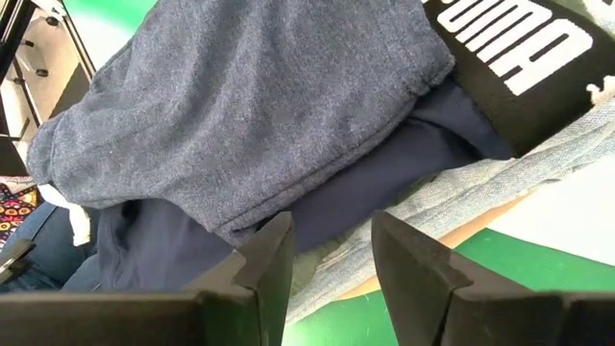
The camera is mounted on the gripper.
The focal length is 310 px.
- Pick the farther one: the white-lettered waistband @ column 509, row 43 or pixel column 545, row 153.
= pixel column 545, row 153
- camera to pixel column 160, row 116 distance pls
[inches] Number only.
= 7.7
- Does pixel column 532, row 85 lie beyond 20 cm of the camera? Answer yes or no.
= No
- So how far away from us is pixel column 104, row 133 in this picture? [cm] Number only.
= 21.2
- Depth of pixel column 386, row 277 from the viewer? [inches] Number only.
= 3.9
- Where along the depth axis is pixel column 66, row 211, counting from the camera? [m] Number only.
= 0.746
